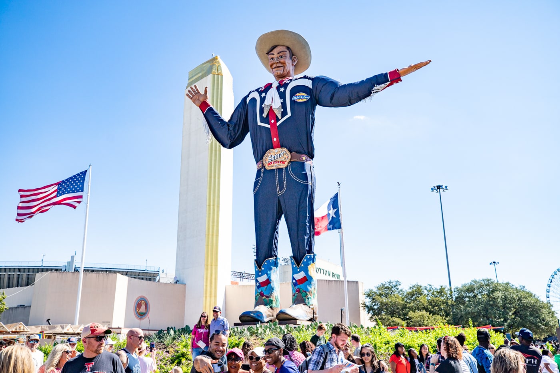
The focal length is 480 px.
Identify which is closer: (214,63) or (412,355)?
(412,355)

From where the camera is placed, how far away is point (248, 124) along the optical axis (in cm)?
1180

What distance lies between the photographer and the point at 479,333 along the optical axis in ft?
21.9

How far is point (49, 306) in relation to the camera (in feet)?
59.5

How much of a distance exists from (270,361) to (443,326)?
33.2 feet

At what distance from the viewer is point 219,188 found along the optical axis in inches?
814

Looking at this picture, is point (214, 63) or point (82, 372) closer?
point (82, 372)

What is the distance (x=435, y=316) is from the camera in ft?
87.1

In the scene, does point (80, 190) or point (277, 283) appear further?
point (80, 190)

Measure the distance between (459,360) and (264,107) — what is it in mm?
7395

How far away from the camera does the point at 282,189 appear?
35.6ft

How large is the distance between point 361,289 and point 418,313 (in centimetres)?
532

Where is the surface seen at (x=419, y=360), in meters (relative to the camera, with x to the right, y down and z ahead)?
(2.55, 3.18, 8.88)

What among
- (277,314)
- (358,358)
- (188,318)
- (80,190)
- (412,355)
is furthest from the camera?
(188,318)

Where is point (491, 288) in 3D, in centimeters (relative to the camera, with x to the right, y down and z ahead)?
(1215, 590, 2791)

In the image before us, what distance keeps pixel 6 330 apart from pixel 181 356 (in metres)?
7.60

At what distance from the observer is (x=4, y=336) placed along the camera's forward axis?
12953 mm

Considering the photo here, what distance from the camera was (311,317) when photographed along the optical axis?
10.3 metres

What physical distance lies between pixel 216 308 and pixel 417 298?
76.2 ft

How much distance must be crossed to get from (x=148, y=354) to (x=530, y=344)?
19.4 feet

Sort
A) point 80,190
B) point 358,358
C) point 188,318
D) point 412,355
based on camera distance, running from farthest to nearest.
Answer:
point 188,318
point 80,190
point 412,355
point 358,358

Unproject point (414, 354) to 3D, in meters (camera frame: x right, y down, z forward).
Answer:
(2.31, 2.87, 8.30)

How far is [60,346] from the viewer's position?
5422 mm
